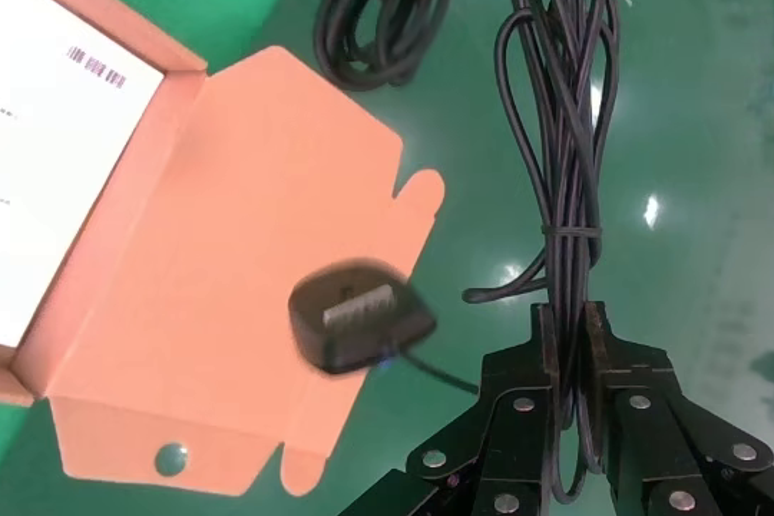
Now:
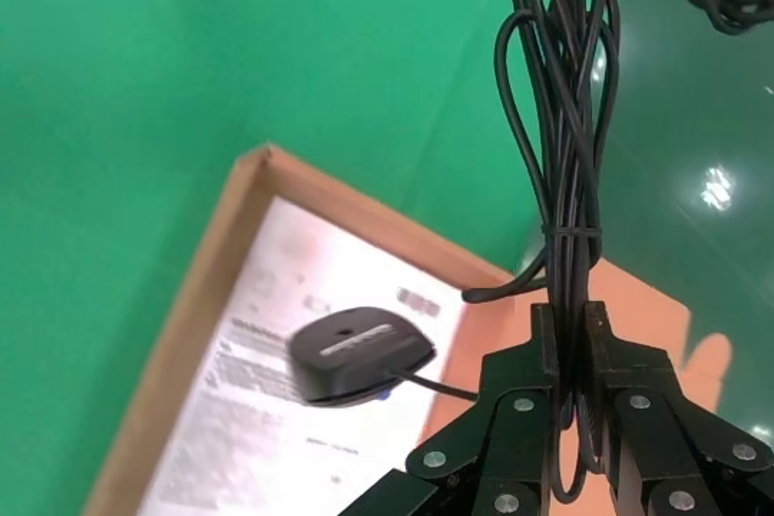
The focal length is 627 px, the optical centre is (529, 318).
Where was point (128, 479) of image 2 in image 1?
out of view
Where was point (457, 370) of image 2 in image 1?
[139, 146]
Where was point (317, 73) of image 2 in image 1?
out of view
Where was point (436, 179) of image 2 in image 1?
out of view
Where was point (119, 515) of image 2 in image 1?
out of view
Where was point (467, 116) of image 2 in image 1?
out of view
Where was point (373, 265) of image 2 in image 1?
[43, 14]
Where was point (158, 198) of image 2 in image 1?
out of view
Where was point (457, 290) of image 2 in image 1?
[151, 68]
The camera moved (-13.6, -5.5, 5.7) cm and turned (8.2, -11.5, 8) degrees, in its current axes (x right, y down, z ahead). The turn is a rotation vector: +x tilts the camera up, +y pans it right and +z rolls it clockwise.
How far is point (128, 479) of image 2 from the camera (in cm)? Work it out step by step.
Match in image 1: out of view, so can't triangulate
Estimated depth: about 30.4 cm
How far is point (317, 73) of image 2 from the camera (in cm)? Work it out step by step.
Match in image 1: out of view, so can't triangulate
Estimated depth: about 36.9 cm
